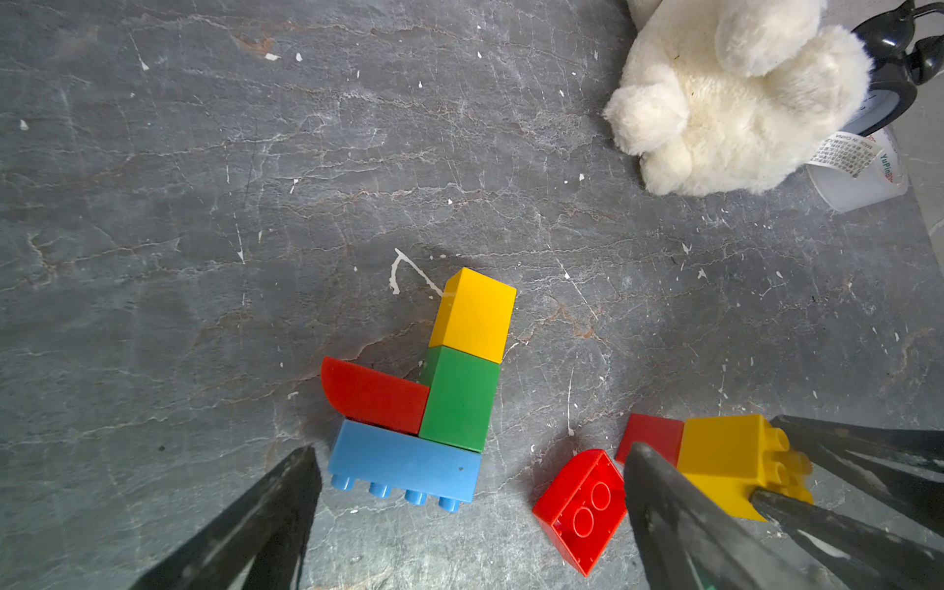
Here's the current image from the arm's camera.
forward distance from the gripper tips along the gripper's axis to the green brick at 460,377: 5.8 cm
the lego at 578,511 horizontal side vs hand: right
end effector lateral offset to the green brick at 460,377: 0.5 cm to the left
